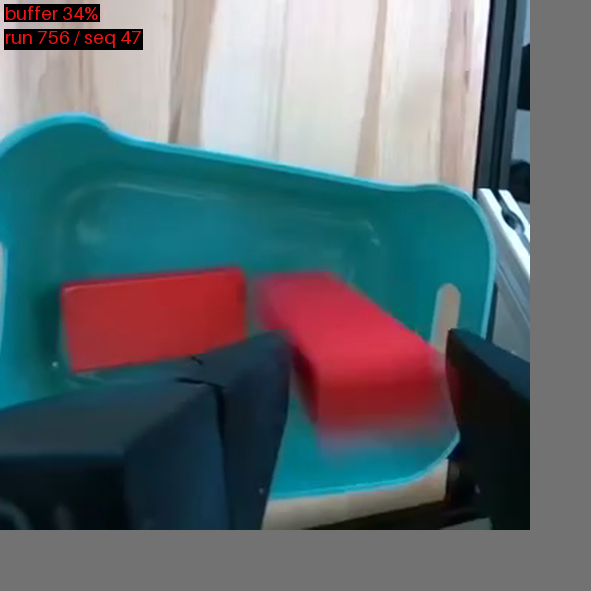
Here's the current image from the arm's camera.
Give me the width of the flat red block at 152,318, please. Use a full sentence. A gripper closing on the flat red block at 152,318 needs an opening of about 3.2 centimetres.
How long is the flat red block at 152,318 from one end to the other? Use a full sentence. The overall length of the flat red block at 152,318 works out to 6.1 centimetres.
